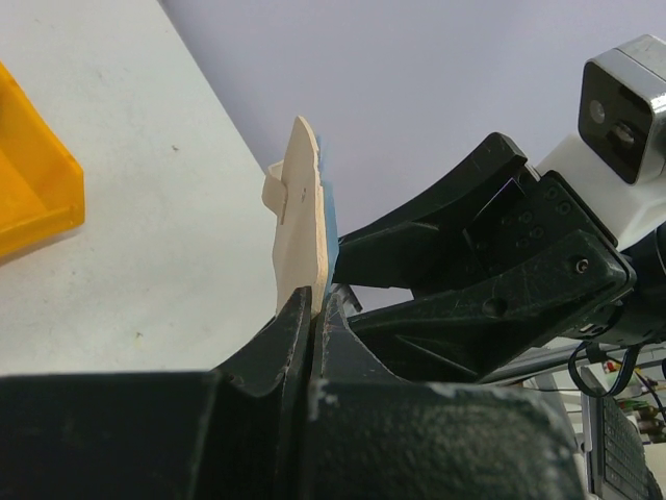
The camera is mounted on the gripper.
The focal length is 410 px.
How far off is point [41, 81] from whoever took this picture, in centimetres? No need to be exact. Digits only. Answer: 52
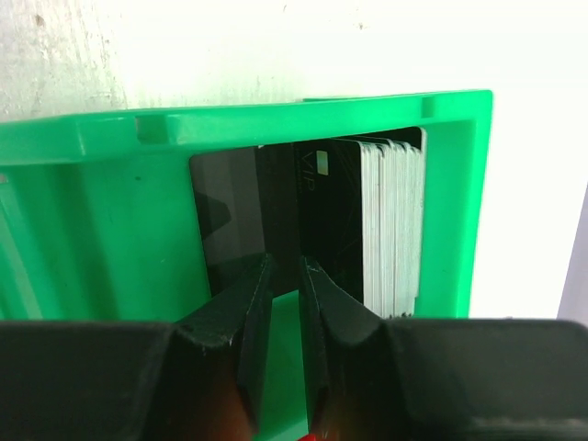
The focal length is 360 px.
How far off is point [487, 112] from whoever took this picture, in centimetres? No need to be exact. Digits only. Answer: 13
